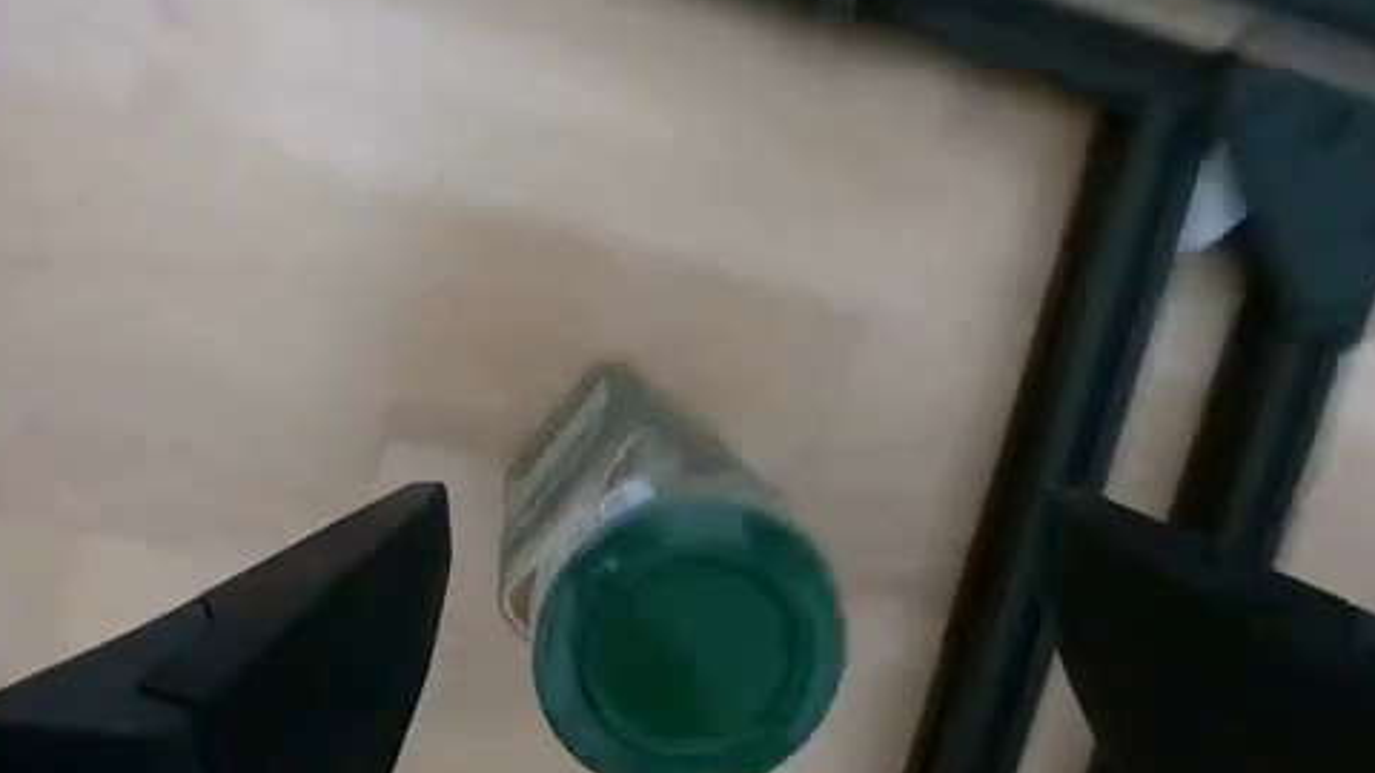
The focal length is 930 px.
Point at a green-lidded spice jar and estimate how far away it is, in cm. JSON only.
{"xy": [666, 588], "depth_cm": 12.7}
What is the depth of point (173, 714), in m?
0.06
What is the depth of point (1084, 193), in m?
0.24
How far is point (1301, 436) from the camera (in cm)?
24.1
